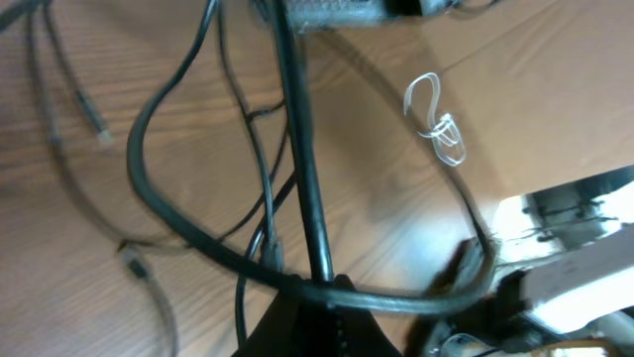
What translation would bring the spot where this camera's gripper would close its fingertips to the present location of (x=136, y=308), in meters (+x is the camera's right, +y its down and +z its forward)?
(-0.150, 0.073, 0.167)

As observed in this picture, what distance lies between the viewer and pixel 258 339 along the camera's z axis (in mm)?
60

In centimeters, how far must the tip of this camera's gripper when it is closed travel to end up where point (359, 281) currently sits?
35.7

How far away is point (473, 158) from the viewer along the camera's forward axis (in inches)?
32.62

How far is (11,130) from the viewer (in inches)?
9.82

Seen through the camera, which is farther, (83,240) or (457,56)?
(457,56)

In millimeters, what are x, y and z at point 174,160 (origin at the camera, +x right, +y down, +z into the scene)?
(-147, -19, 325)

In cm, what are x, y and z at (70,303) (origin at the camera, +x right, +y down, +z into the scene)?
(-18.6, 9.3, 23.8)

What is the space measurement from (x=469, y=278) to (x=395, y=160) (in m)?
0.245

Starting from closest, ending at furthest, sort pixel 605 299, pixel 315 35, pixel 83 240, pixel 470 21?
pixel 83 240, pixel 605 299, pixel 315 35, pixel 470 21

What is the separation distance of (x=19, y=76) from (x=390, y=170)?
0.486 m

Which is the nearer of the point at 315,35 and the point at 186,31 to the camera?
the point at 186,31

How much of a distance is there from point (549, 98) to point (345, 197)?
637mm

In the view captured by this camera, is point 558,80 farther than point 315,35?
Yes

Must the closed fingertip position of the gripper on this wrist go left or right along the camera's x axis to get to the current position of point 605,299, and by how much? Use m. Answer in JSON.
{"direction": "right", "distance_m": 0.293}

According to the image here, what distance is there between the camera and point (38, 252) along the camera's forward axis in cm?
23.6

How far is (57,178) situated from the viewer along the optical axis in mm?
257

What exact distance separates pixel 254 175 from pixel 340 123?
0.196 metres

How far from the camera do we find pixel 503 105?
0.834 meters

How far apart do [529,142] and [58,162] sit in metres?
0.955

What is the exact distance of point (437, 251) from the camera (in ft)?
1.892

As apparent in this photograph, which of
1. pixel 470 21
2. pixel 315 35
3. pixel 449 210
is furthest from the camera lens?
pixel 470 21

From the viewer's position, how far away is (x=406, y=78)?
730 mm

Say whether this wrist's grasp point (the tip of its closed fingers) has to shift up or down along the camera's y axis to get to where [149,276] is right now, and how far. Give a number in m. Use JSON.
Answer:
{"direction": "down", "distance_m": 0.050}

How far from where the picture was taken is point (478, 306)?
1.484 ft

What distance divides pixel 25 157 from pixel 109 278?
0.115 m

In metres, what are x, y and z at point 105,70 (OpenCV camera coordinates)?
(-0.208, -0.105, 0.310)
